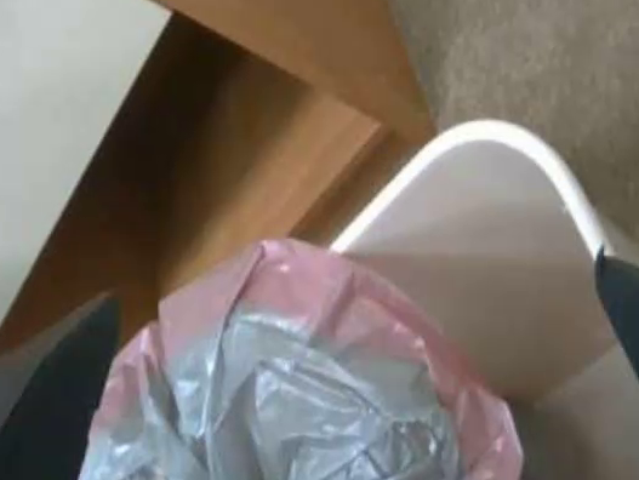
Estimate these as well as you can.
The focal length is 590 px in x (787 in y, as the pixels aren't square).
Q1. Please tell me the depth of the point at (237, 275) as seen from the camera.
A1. 26.7 centimeters.

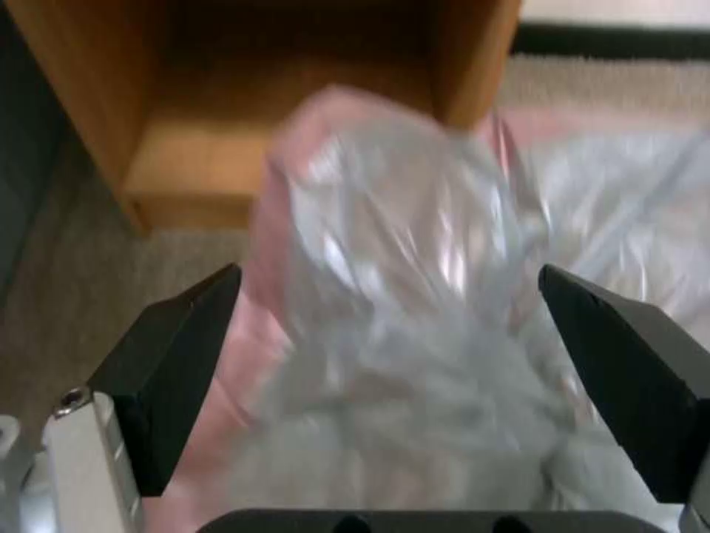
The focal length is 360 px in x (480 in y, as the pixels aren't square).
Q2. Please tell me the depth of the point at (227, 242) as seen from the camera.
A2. 45.5 centimeters.

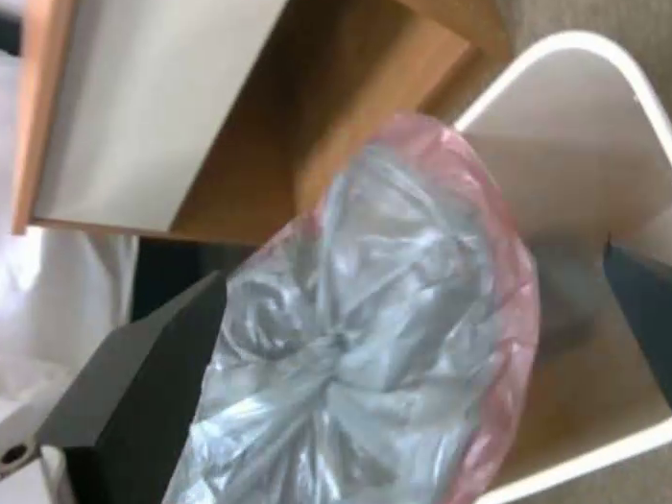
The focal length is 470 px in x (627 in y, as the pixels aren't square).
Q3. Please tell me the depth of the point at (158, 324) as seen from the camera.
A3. 10.0 centimeters.

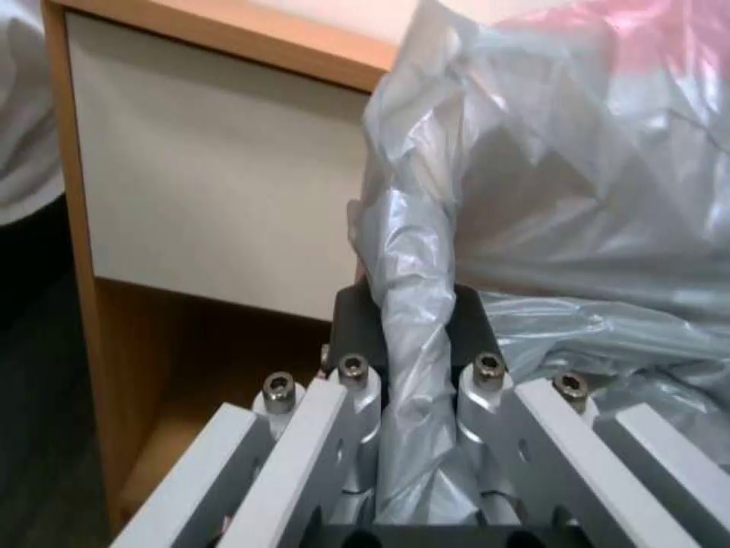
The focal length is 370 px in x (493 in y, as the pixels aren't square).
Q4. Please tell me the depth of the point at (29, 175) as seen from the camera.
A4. 31.3 centimeters.

